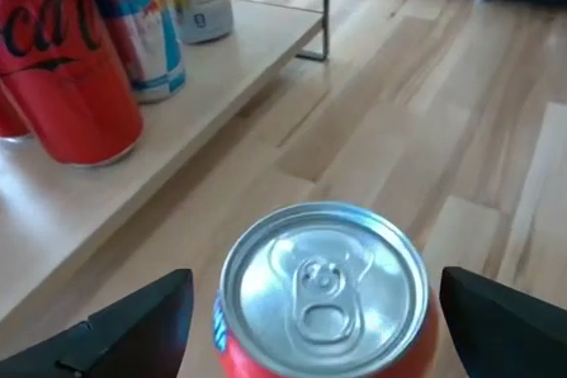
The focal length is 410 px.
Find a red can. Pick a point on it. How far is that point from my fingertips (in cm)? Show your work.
Where the fingertips would meet: at (321, 289), depth ≈ 11.0 cm
Red can: at (42, 39), depth ≈ 19.9 cm
Ahead = object depth - fingertip depth = 19.9 - 11.0 = 8.9 cm
Right of the fingertips ≈ -12.8 cm
Down from the fingertips ≈ -10.6 cm
Distance = sqrt(ahead^2 + right^2 + down^2) = sqrt(8.9^2 + (-12.8)^2 + (-10.6)^2) = 18.9 cm
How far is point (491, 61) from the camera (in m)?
0.401
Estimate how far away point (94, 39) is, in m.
0.222
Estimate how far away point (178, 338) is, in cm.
9.4
